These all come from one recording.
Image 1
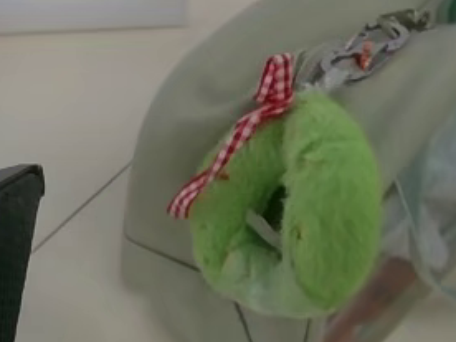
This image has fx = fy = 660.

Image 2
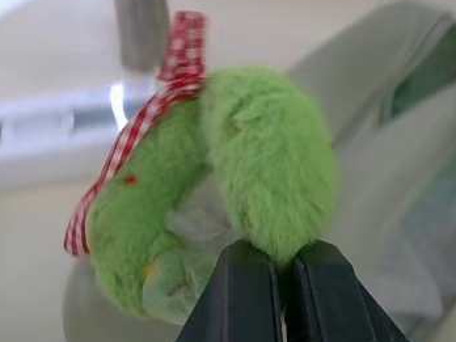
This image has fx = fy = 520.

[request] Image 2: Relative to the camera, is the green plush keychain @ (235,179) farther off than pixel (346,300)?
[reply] yes
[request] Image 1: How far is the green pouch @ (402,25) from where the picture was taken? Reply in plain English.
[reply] Roughly 0.207 meters.
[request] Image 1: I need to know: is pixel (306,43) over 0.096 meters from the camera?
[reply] yes
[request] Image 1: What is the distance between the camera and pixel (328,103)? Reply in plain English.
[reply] The depth is 0.172 meters.
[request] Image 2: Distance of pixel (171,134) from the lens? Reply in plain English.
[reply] It's 0.126 meters away.
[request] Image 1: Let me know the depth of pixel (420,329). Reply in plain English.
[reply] Pixel (420,329) sits about 0.296 meters away.
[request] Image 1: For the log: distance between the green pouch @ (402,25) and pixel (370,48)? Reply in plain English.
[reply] ~0.017 meters
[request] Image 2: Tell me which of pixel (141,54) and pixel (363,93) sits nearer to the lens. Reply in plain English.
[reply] Pixel (363,93).
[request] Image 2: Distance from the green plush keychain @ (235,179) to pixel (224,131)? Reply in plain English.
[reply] I'd say 0.012 meters.
